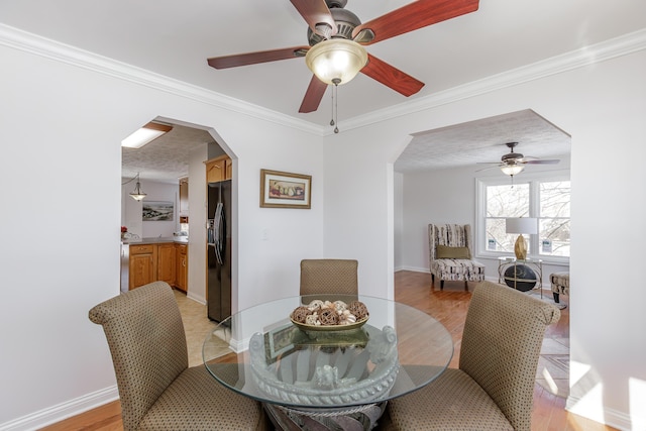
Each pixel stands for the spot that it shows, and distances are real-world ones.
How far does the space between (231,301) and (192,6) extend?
8.19ft

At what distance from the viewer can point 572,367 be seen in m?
2.03

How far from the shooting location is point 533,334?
1.20m

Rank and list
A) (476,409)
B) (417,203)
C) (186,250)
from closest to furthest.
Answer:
(476,409) < (186,250) < (417,203)

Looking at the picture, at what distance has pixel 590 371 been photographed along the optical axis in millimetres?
1962

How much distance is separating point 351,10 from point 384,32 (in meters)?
0.49

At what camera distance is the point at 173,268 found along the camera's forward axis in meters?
5.39

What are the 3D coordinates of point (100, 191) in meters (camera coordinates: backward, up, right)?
(-2.11, 0.17, -1.56)

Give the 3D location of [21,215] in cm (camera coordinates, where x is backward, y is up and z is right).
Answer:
(-183, 0, -183)

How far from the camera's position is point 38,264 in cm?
188

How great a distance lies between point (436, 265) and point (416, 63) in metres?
4.11

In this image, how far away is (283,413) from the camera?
1301 mm

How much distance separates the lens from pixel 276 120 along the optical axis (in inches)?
126

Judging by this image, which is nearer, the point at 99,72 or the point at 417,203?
the point at 99,72

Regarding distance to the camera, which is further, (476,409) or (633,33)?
(633,33)

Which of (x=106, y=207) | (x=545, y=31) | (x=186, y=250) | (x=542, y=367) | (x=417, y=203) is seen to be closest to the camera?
(x=545, y=31)

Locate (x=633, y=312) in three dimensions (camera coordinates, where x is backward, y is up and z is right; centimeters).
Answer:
(-185, -59, 190)

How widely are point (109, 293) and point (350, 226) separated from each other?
2.27 metres

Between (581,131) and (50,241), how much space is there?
3.55 metres

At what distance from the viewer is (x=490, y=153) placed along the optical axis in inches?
193

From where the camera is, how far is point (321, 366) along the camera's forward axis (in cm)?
126

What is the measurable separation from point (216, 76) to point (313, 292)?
1.87m

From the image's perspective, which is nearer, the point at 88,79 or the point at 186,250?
the point at 88,79
